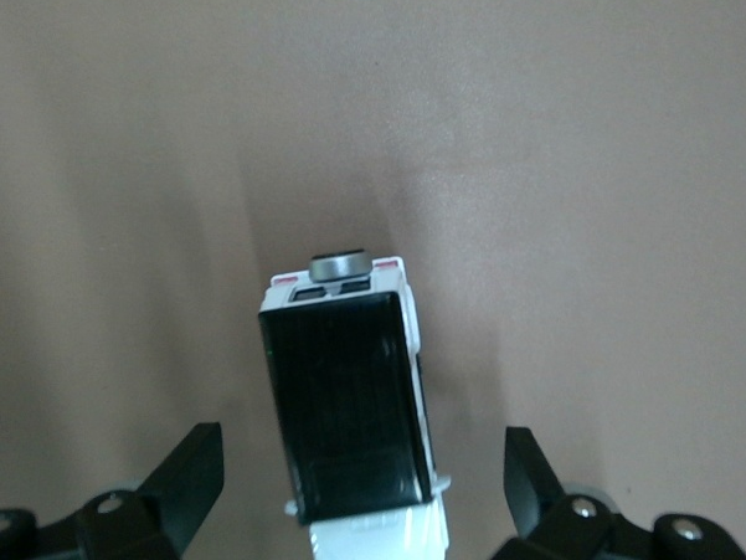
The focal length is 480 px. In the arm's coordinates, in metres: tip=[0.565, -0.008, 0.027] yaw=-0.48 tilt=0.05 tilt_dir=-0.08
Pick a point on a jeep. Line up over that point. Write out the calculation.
Jeep: at (351, 391)
Going straight down, the gripper lands at: (368, 438)
Gap right in the image ~ -0.004 m
Gap up in the image ~ 0.026 m
Image right, in the arm's axes = (cos(yaw), sin(yaw)) = (cos(-0.48), sin(-0.48)) = (0.887, -0.462)
Image up, in the arm's axes = (-sin(yaw), cos(yaw)) = (0.462, 0.887)
Move = gap right * image right + gap up * image up = -0.004 * (0.887, -0.462) + 0.026 * (0.462, 0.887) = (0.008, 0.025) m
Target = tip + move = (0.565, -0.008) + (0.008, 0.025) = (0.573, 0.017) m
Distance to move = sqrt(0.008**2 + 0.025**2) = 0.026 m
Lined up before the move (within 0.02 m)? 0.026 >= 0.02, so no
